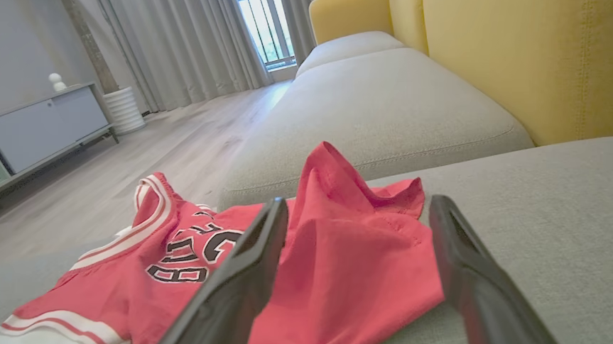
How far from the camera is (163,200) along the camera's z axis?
43.7 cm

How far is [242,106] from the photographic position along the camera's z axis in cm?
301.6

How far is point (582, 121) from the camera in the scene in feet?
1.506

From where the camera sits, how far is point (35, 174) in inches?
107.74

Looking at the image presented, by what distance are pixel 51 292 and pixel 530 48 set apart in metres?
0.700

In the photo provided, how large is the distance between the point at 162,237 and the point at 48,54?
3.303m

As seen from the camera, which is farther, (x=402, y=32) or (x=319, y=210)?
(x=402, y=32)

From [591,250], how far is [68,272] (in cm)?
46.5

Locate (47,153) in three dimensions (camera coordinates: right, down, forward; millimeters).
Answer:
(-1582, -112, 2335)

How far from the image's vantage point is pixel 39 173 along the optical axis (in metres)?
2.747

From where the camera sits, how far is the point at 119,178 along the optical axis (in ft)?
6.738

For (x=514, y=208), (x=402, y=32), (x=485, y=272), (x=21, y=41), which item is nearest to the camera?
(x=485, y=272)

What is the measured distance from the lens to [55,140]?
2412 mm

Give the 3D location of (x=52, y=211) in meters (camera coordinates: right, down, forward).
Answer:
(-1.244, 0.198, 1.863)

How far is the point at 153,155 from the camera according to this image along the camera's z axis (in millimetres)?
2328

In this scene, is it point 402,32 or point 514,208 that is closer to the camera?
point 514,208

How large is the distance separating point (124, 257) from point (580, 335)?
385 millimetres

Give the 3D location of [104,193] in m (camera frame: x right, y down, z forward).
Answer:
(-1.010, 0.109, 1.897)

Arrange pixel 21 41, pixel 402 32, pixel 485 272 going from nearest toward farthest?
1. pixel 485 272
2. pixel 402 32
3. pixel 21 41

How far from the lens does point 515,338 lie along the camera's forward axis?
61 mm

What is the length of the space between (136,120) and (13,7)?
1.108m

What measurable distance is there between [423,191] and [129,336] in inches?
10.44

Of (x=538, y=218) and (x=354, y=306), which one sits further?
(x=538, y=218)
